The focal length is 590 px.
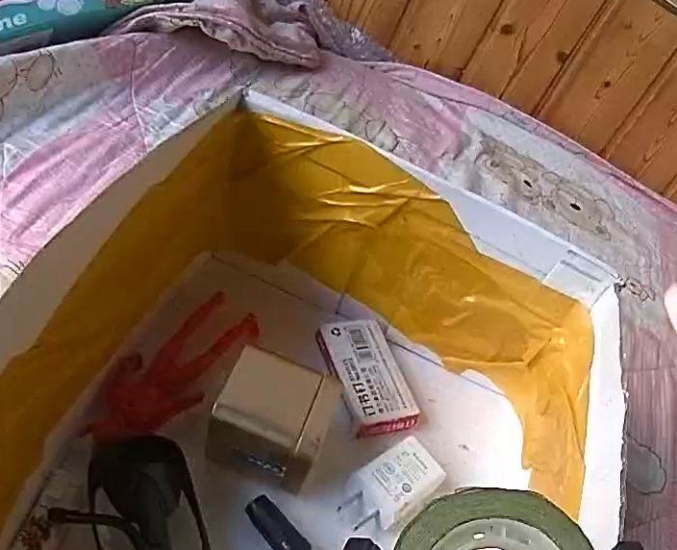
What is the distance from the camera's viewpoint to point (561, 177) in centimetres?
60.4

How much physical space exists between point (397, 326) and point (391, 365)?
0.032 metres

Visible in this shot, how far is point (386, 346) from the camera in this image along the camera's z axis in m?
0.348

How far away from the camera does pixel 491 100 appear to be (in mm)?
638

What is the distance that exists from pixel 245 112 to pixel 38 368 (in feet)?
0.530

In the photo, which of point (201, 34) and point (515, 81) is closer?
point (201, 34)

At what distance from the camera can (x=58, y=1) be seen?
0.454 m

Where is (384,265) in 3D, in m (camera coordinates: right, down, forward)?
(0.026, -0.005, 0.340)

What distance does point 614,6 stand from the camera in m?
0.532

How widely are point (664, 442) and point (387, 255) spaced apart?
0.827 ft

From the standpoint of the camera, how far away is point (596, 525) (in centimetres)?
18.2

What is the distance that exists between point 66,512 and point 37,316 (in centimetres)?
9.2

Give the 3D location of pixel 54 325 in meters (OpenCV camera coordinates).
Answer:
(-0.117, 0.014, 0.221)

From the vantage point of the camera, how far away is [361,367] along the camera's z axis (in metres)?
0.332

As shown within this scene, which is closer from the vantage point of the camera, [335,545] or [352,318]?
[335,545]

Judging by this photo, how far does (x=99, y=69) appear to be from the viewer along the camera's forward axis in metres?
0.471

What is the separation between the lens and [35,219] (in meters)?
0.367

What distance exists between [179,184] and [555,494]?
0.759 feet

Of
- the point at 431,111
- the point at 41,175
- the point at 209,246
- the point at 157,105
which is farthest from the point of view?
the point at 431,111

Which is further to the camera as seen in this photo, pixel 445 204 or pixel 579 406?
pixel 445 204

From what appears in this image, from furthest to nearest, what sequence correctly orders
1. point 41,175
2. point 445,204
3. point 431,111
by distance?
point 431,111 > point 41,175 > point 445,204

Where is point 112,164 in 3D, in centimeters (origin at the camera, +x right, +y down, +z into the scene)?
(-17.5, -8.9, 42.4)

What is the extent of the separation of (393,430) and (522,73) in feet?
1.528
